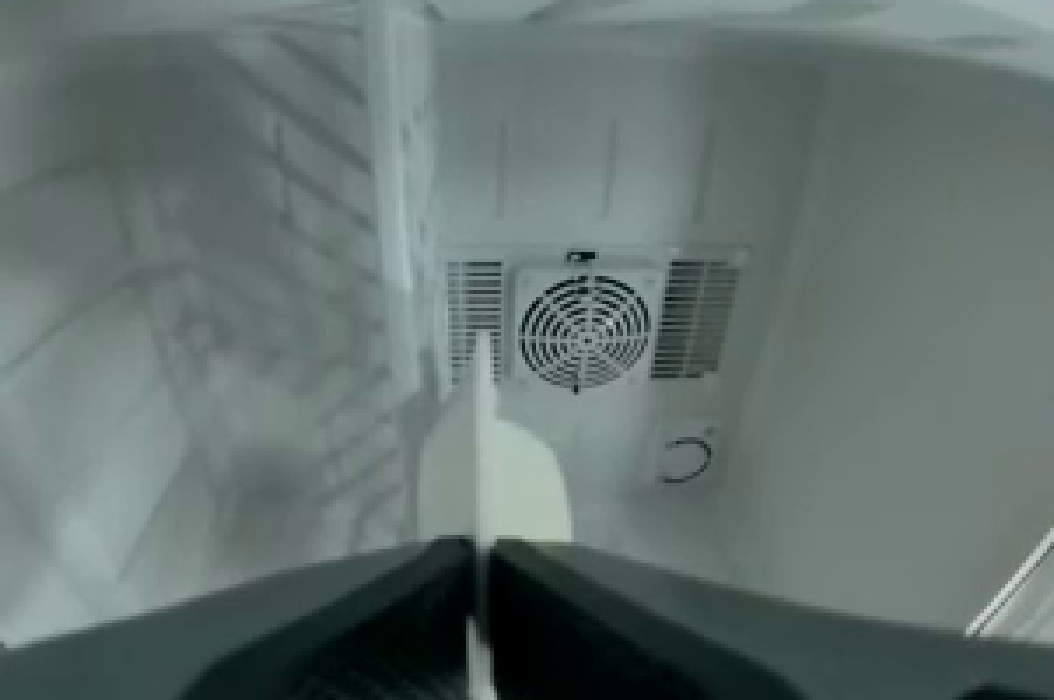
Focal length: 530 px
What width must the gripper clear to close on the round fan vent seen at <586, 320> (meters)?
0.082 m
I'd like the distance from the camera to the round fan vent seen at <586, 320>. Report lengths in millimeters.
307 mm
